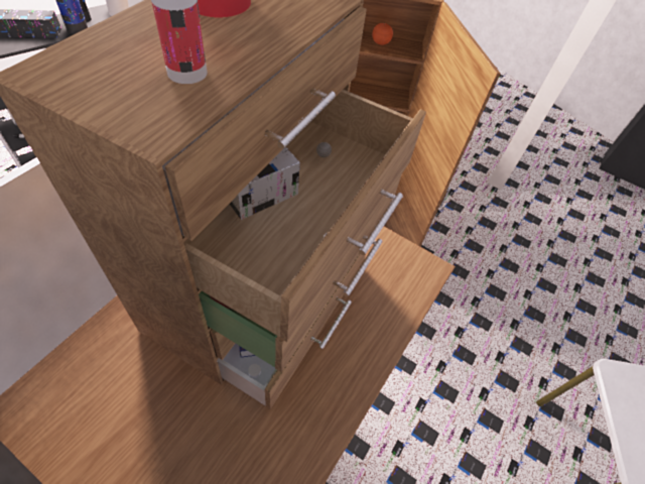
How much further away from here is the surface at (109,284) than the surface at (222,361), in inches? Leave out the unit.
22.0
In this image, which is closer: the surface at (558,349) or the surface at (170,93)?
surface at (170,93)
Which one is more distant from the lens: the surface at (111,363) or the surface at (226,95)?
surface at (111,363)
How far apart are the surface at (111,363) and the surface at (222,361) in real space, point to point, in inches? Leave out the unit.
11.0
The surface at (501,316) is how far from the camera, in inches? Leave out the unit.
85.1
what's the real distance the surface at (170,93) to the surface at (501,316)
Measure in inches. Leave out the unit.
80.7
